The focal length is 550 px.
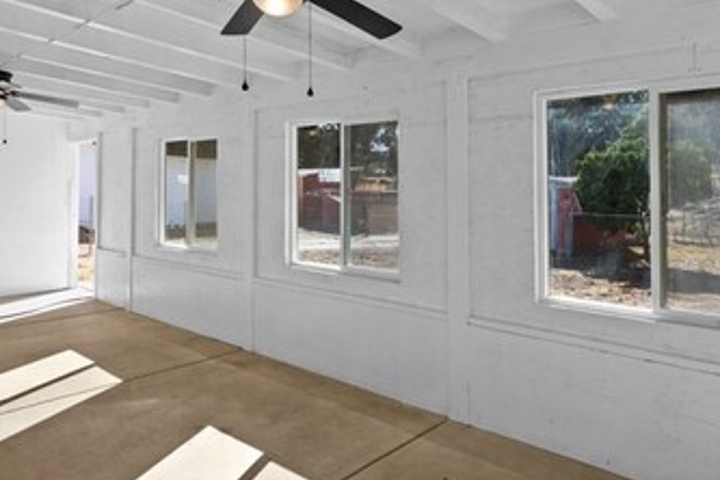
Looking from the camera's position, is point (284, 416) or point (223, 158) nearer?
point (284, 416)

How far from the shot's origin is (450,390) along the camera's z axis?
4254mm

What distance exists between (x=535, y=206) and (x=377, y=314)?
161 centimetres

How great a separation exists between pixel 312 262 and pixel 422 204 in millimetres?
1453

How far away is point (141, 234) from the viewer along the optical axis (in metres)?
7.29

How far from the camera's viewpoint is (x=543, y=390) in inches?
149

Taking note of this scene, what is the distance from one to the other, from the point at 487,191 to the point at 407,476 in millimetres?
1881

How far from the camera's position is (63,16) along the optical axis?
333cm

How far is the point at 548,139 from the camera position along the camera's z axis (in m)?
3.72

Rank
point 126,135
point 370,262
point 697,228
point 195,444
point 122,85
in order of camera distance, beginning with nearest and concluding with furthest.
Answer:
1. point 697,228
2. point 195,444
3. point 370,262
4. point 122,85
5. point 126,135

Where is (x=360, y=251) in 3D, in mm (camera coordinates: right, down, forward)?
(-10, 71, 4917)

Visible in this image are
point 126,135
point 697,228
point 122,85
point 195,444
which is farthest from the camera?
point 126,135

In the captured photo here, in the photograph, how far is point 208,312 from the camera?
6320 mm

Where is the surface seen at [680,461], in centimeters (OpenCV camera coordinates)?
(175, 118, 331)

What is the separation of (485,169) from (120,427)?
312 centimetres

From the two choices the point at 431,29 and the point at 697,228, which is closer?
the point at 697,228

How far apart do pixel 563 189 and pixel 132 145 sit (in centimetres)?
575

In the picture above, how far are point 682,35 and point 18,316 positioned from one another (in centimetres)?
755

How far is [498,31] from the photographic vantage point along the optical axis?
3.55m

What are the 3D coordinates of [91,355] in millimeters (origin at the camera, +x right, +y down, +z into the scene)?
(-2656, 1100, 5560)

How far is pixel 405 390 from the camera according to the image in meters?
4.53

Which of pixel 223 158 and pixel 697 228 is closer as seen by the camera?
pixel 697 228

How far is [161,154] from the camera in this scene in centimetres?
692
